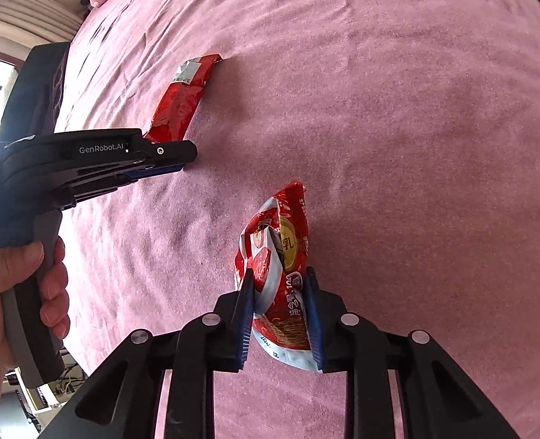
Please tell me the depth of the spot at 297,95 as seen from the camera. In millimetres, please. 157 mm
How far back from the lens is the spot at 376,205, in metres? 0.131 m
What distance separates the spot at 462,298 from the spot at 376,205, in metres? 0.083 m
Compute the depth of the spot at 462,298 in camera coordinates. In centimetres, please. 10.4 cm
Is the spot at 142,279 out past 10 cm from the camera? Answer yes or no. yes
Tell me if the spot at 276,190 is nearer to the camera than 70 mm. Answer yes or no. no
